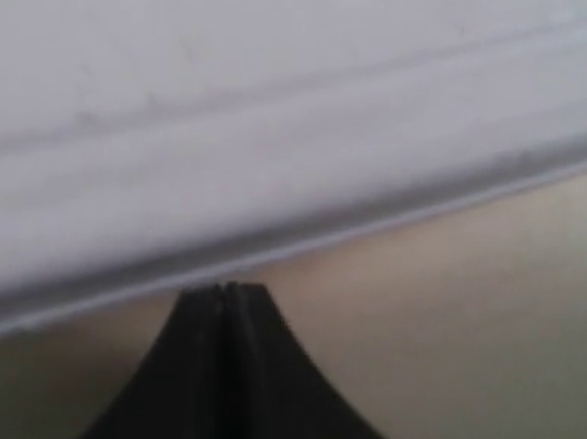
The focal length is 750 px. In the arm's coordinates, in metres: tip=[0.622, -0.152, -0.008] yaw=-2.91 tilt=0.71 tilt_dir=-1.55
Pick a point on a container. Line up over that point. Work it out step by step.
Container: pixel (189, 33)
Spot straight below the gripper: (203, 346)
Error right in the image: about -0.003 m
Error up in the image: about 0.065 m
Image right, in the arm's axes = (cos(yaw), sin(yaw)) = (cos(-2.91), sin(-2.91)) = (-0.973, -0.230)
Image up, in the arm's axes = (-sin(yaw), cos(yaw)) = (0.230, -0.973)
Move = error right * image right + error up * image up = -0.003 * (-0.973, -0.230) + 0.065 * (0.230, -0.973) = (0.018, -0.063) m
New position = tip + move = (0.622, -0.152) + (0.018, -0.063) = (0.640, -0.215) m
Length of the move = sqrt(0.018^2 + (-0.063)^2) = 0.066 m
Lined up already (within 0.02 m)? 0.066 >= 0.02, so no
